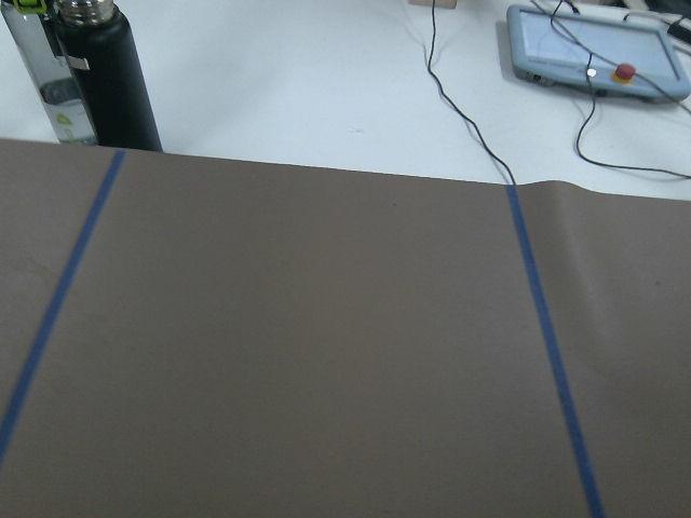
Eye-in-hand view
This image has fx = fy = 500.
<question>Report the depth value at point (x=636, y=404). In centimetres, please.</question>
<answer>37 cm</answer>
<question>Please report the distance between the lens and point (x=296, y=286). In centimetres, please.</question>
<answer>44 cm</answer>
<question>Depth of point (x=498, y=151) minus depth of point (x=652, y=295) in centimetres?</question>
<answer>25 cm</answer>
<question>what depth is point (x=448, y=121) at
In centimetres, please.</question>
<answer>71 cm</answer>
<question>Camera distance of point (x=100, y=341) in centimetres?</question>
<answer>41 cm</answer>
